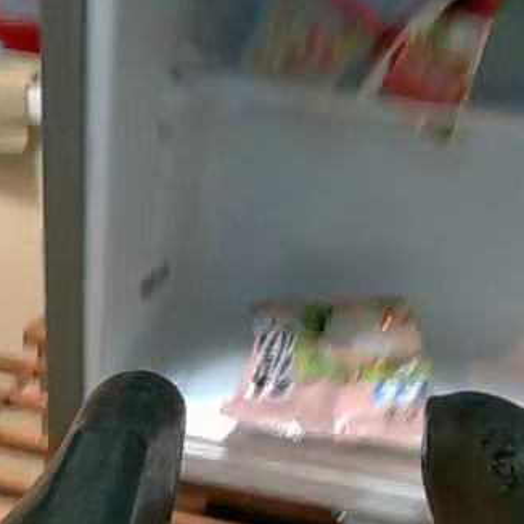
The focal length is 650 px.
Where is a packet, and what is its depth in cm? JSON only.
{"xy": [338, 372], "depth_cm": 41.3}
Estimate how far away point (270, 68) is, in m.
0.388
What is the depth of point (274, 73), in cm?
38.9
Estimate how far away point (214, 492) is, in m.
0.374
